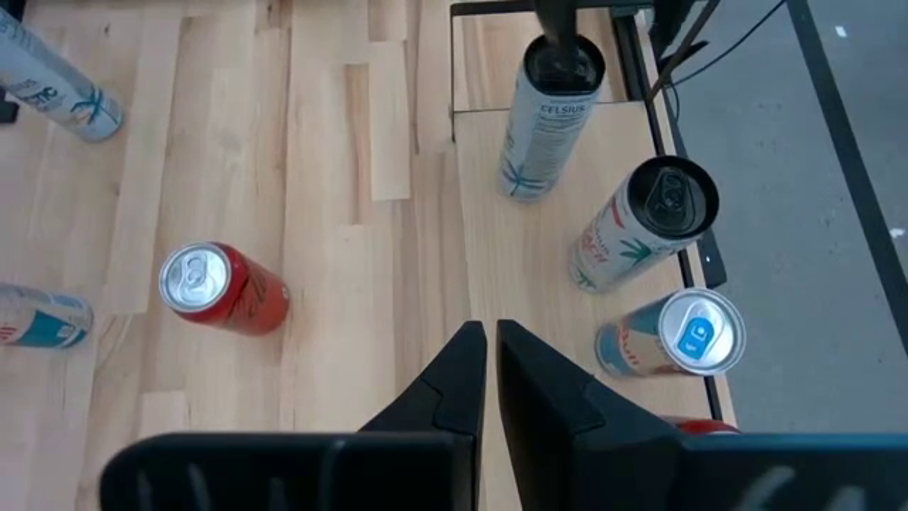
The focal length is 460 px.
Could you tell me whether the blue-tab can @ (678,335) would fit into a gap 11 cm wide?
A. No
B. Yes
B.
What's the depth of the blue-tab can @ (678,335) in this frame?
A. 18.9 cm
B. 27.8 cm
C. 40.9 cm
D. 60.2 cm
B.
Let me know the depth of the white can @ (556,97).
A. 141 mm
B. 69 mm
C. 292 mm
C.
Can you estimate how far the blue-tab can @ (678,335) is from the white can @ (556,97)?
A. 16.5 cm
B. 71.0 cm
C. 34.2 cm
A.
